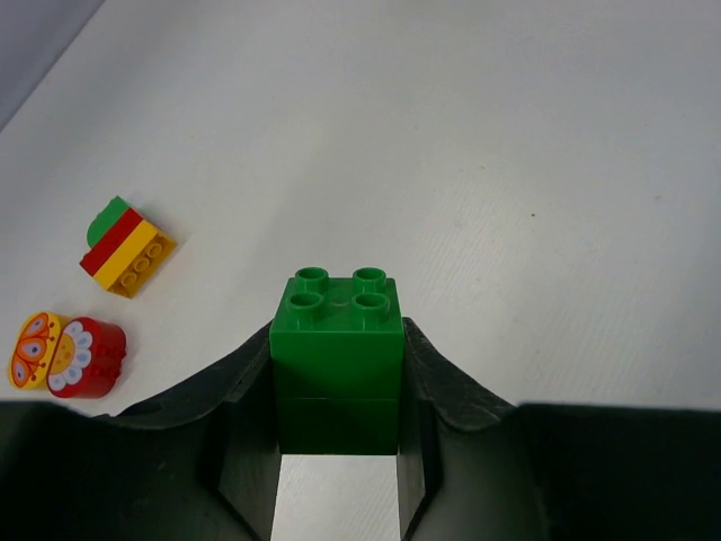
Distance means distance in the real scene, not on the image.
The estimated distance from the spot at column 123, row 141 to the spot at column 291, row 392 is 422mm.
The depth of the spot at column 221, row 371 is 96mm.
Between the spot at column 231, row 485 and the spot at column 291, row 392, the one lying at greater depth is the spot at column 291, row 392.
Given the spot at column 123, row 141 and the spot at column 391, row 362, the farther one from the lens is the spot at column 123, row 141.
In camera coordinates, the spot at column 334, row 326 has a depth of 109mm.
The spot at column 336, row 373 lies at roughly 110mm from the camera.
